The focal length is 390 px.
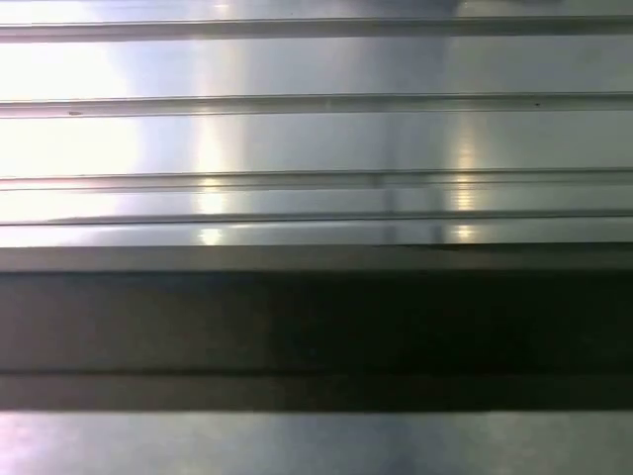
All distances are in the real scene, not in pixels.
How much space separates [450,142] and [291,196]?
9.5cm

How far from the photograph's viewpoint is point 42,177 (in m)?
0.216

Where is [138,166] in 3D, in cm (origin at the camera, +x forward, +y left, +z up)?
(21.5, 9.8, 4.2)

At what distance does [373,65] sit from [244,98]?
71mm

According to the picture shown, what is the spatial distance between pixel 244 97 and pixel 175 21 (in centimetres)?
5.2

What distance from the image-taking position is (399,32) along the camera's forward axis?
206mm

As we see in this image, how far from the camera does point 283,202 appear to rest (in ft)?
0.742

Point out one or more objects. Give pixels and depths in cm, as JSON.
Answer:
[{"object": "slatted metal table", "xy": [297, 138], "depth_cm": 21.7}]

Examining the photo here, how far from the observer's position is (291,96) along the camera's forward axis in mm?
211

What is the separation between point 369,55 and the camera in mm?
207

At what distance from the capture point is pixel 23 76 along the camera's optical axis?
0.669ft

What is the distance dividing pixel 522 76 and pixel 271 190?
0.151 metres

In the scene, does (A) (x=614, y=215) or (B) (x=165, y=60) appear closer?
(B) (x=165, y=60)

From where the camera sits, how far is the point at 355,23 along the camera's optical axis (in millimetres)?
205

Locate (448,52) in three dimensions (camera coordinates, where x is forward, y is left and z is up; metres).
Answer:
(0.208, -0.071, 0.101)

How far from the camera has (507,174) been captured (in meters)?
0.225
